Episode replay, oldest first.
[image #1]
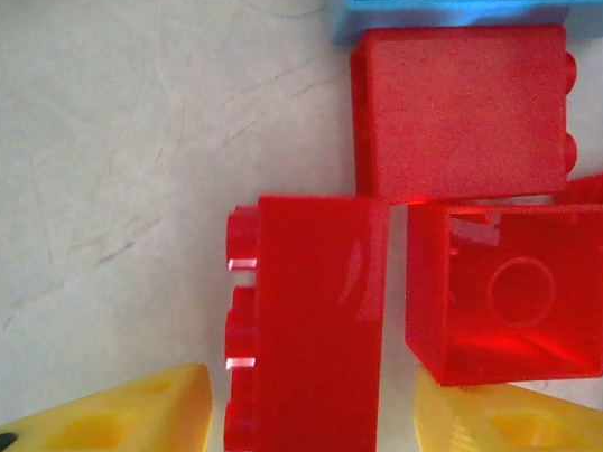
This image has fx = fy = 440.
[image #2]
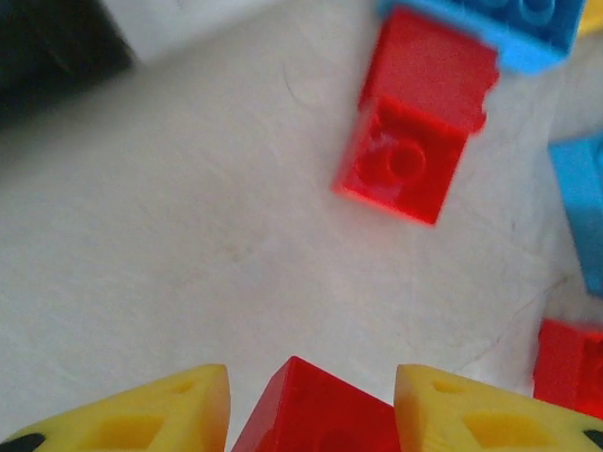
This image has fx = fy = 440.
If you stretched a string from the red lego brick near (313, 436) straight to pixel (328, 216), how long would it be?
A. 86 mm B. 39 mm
A. 86 mm
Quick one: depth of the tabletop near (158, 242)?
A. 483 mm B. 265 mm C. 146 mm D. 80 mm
C. 146 mm
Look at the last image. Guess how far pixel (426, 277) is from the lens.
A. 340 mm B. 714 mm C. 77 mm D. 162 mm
D. 162 mm
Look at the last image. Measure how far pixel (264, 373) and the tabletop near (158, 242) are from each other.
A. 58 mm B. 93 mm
A. 58 mm
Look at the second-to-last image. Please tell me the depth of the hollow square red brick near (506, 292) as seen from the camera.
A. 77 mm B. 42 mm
A. 77 mm
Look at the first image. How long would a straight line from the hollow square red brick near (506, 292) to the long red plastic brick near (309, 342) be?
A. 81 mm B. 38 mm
B. 38 mm
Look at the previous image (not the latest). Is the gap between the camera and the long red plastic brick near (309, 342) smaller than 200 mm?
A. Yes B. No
A. Yes
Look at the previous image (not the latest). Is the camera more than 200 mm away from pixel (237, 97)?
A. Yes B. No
B. No
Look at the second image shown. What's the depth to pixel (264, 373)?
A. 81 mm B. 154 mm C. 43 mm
B. 154 mm
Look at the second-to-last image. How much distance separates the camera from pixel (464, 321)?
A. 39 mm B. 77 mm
B. 77 mm
